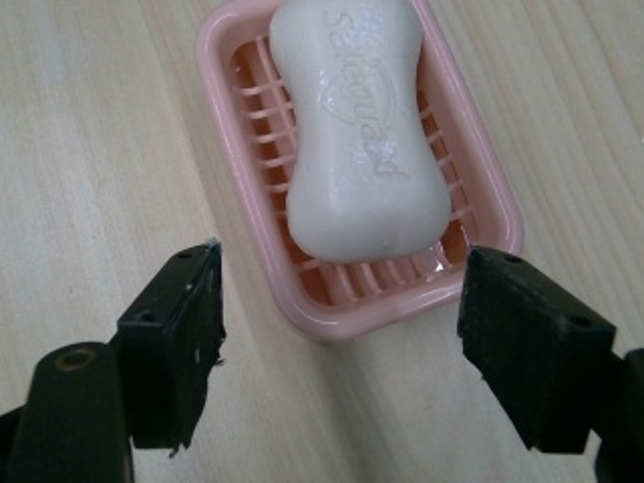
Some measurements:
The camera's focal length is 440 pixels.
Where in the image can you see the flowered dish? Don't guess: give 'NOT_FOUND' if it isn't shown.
NOT_FOUND
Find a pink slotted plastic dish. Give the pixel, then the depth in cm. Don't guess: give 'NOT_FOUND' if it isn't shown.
(220,61), 14.6 cm
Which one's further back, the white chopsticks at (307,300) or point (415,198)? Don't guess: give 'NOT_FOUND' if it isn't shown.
NOT_FOUND
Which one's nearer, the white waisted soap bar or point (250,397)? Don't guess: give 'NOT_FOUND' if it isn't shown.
Closer: the white waisted soap bar
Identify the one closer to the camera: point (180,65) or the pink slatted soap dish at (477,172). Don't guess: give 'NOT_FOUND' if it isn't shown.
The pink slatted soap dish at (477,172) is closer.
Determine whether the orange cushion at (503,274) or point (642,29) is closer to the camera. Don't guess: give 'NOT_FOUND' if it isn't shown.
NOT_FOUND
